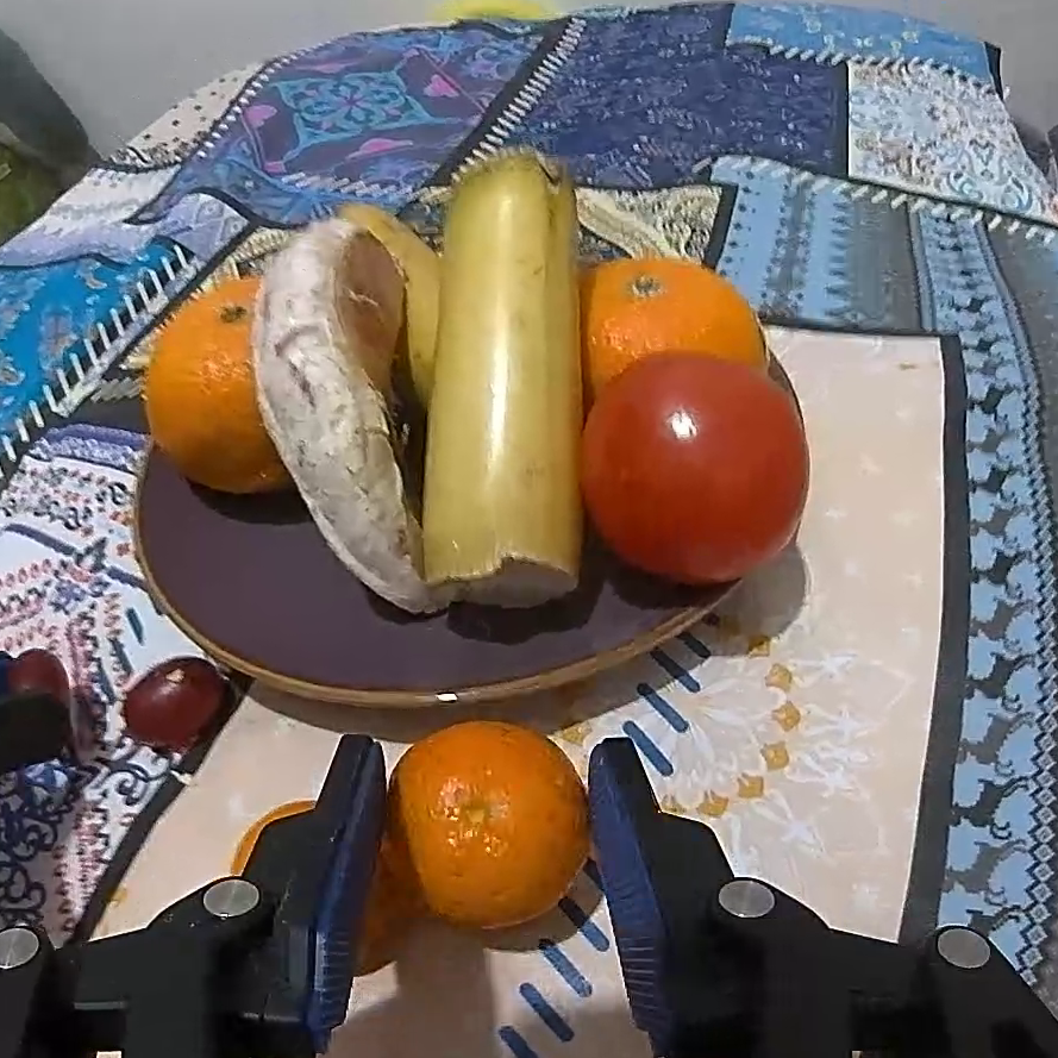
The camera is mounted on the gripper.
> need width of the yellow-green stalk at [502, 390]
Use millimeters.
approximately 33 mm
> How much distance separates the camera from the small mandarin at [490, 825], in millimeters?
approximately 115 mm
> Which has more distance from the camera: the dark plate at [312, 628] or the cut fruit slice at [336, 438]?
the dark plate
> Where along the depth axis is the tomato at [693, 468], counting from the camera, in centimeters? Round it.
approximately 13 cm
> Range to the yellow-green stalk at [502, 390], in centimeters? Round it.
approximately 15 cm
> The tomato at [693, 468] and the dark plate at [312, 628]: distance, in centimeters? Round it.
approximately 10 cm
